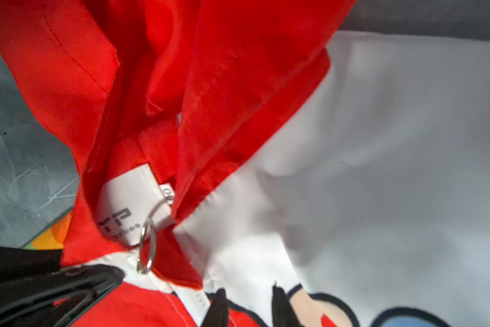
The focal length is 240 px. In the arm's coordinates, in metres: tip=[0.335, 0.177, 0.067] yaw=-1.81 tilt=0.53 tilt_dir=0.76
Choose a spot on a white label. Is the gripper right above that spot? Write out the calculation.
White label: at (128, 210)
Where the gripper would land: (270, 256)
Offset right in the picture ≈ -0.051 m
Offset up in the picture ≈ 0.030 m
Picture right, in the arm's axes = (cos(yaw), sin(yaw)) = (cos(-1.81), sin(-1.81)) = (-0.237, -0.972)
Picture up, in the arm's axes = (-sin(yaw), cos(yaw)) = (0.972, -0.237)
Move = offset right · picture right + offset up · picture up = -0.051 · (-0.237, -0.972) + 0.030 · (0.972, -0.237) = (0.041, 0.042) m
Goal = tip + move = (0.335, 0.177) + (0.041, 0.042) = (0.376, 0.219) m
Length of the move = √(0.041² + 0.042²) = 0.059 m
Lined up (within 0.02 m)? 0.059 ≥ 0.02, so no
